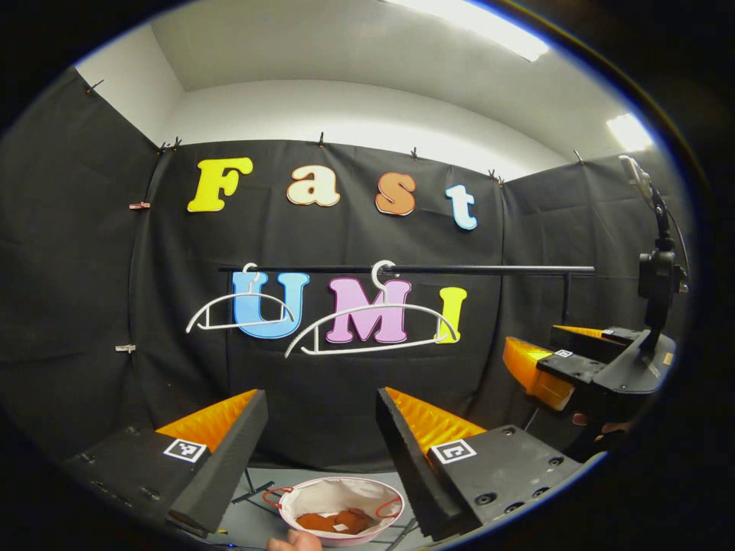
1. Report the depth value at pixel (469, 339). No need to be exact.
1138mm
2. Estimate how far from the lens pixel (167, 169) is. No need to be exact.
814mm
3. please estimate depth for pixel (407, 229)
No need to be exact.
1123mm
